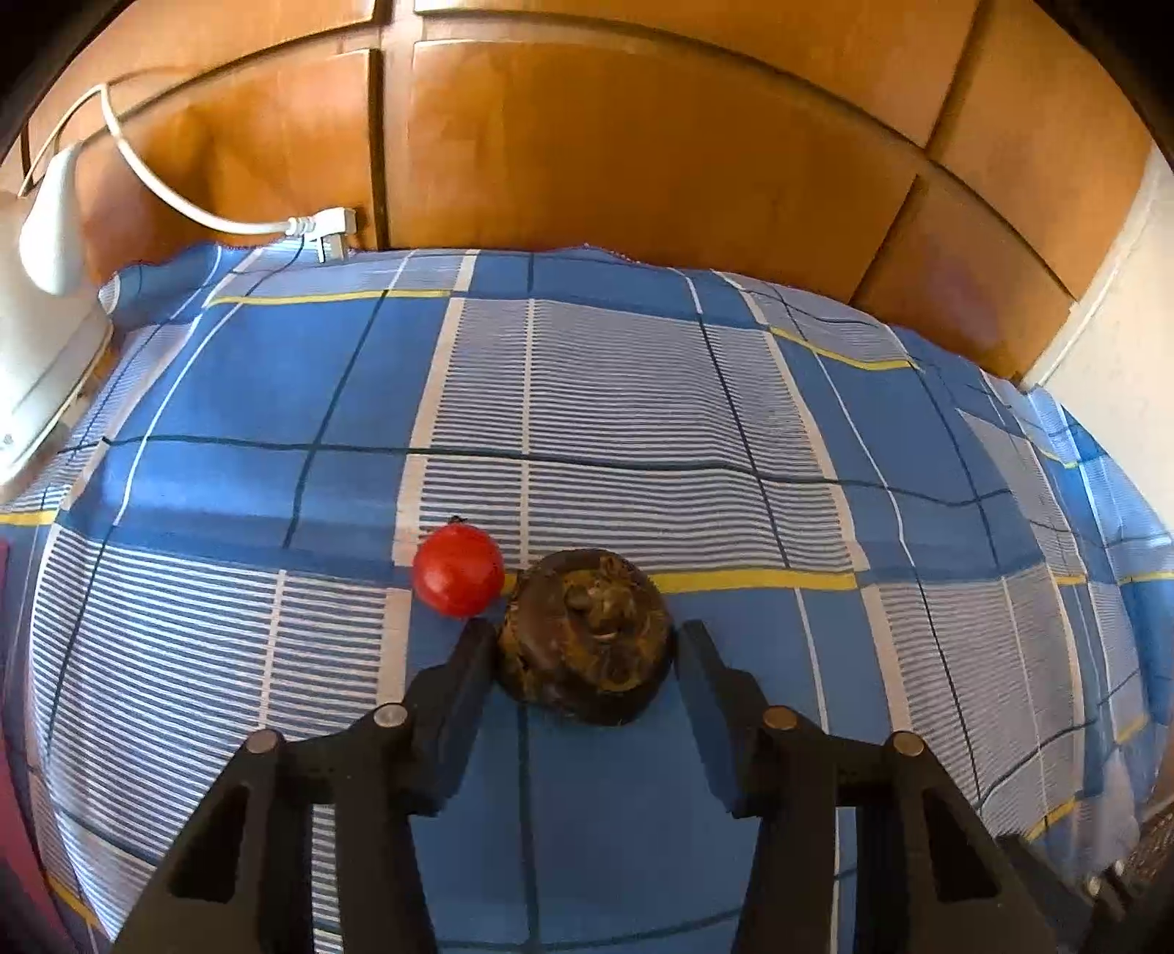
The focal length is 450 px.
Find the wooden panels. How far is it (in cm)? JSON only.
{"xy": [624, 147], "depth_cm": 21.7}
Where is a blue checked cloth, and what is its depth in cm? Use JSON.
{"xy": [660, 410], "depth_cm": 18.7}
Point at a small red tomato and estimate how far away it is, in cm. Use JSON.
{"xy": [459, 569], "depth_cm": 11.5}
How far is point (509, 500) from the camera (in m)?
0.151
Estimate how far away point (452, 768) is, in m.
0.072
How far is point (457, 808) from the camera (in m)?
0.096
